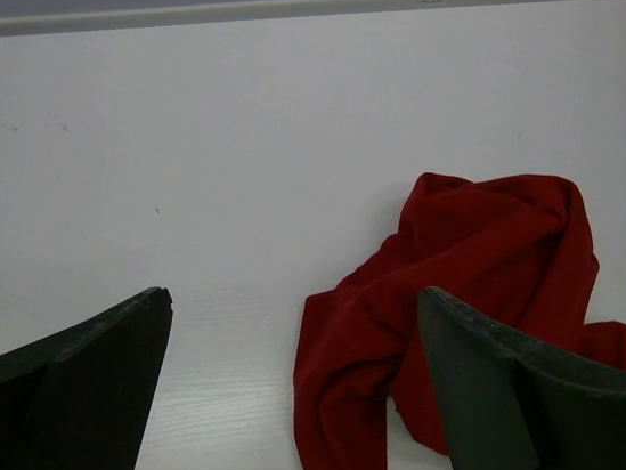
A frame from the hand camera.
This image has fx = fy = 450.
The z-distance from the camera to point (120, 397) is 11.0 centimeters.
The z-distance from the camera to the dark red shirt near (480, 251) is 28.5 centimeters.
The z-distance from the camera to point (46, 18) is 53.4 centimeters.
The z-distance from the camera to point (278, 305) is 37.7 centimeters.
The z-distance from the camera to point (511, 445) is 8.1 centimeters.
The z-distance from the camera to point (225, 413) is 33.9 centimeters.
